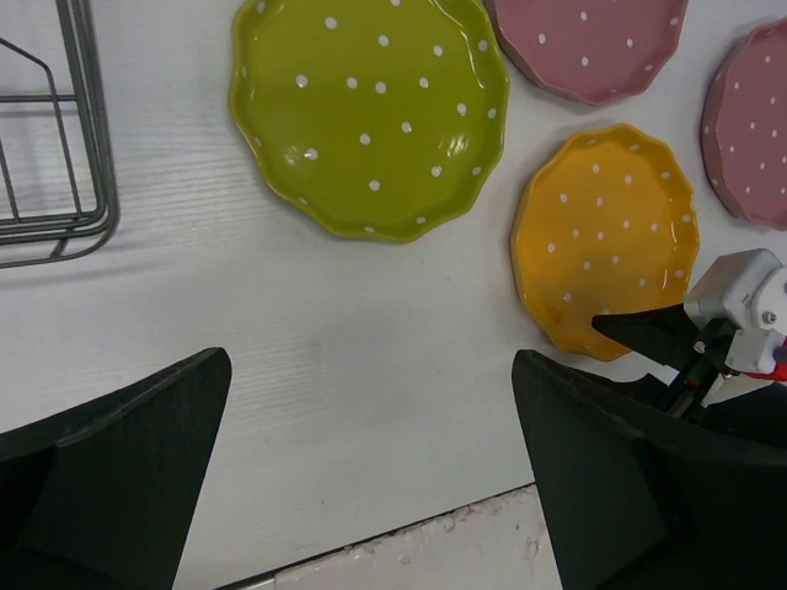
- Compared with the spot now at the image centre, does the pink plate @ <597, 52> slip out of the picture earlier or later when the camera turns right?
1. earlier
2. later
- 2
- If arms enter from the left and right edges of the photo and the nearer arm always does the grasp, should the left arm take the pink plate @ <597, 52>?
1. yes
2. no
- 2
